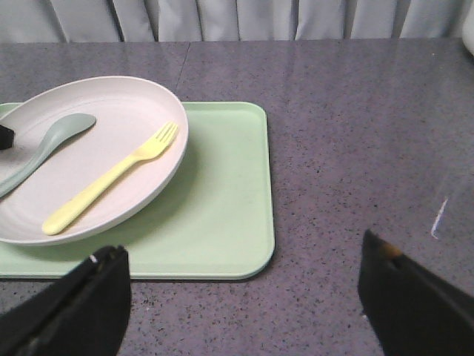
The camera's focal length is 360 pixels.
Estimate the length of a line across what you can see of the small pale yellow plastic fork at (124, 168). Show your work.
Real size: about 17.3 cm
Edges: (44, 233), (177, 127)
Apparent size = sqrt((177 - 44)^2 + (233 - 127)^2) = 170 px
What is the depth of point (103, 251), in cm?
10.7
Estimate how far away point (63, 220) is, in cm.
34.7
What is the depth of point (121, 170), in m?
0.40
